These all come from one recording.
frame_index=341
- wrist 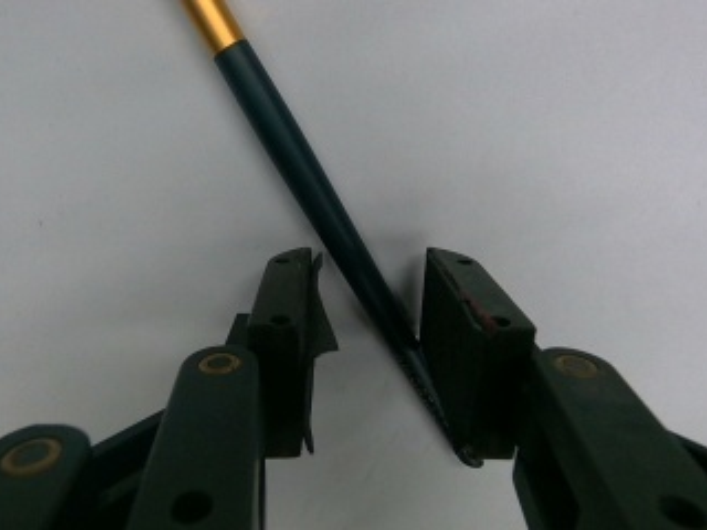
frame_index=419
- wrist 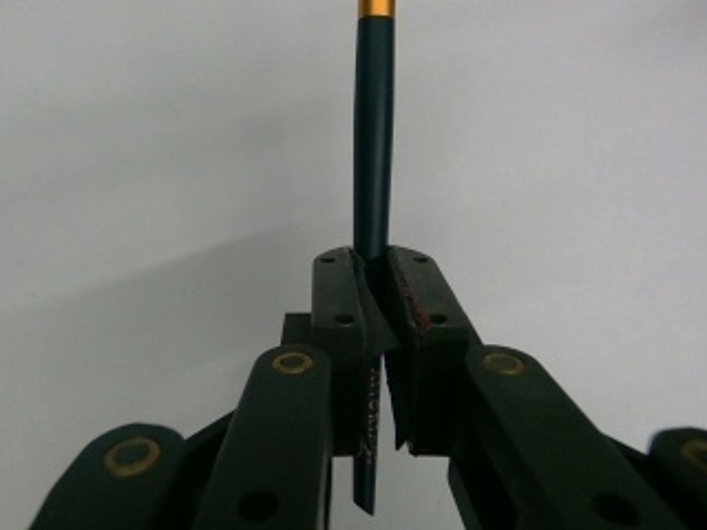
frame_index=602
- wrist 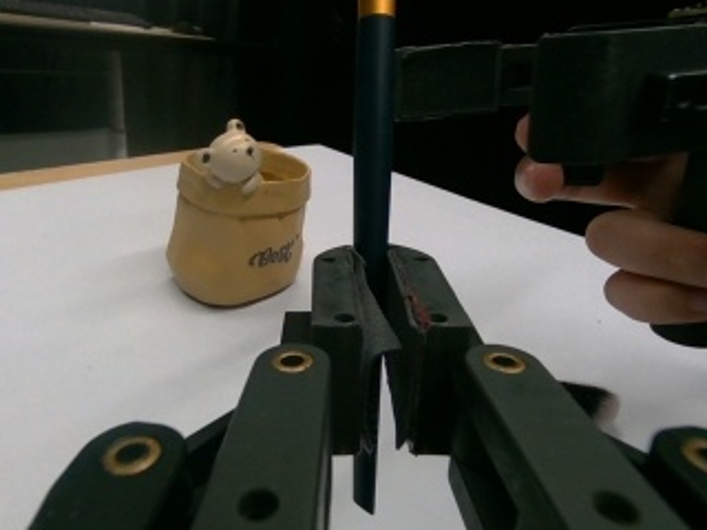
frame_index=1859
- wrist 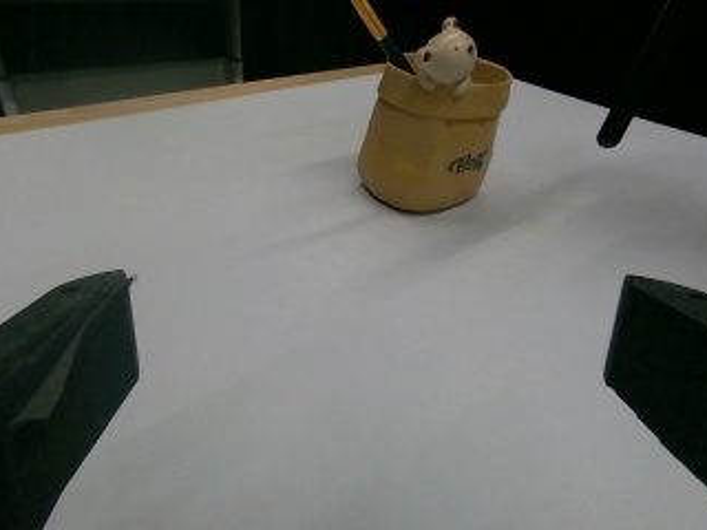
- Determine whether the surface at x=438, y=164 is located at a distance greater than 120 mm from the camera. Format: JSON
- {"result": true}
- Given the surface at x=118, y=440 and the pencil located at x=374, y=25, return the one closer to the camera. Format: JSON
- {"result": "surface at x=118, y=440"}
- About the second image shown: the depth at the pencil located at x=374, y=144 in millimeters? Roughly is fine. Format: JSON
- {"result_mm": 84}
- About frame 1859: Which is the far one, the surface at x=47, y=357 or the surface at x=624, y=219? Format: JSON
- {"result": "surface at x=624, y=219"}
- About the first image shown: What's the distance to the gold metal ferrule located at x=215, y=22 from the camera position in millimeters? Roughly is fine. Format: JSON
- {"result_mm": 86}
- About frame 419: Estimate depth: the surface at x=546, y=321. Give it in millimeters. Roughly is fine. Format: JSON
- {"result_mm": 151}
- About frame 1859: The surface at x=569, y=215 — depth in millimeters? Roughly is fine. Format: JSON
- {"result_mm": 318}
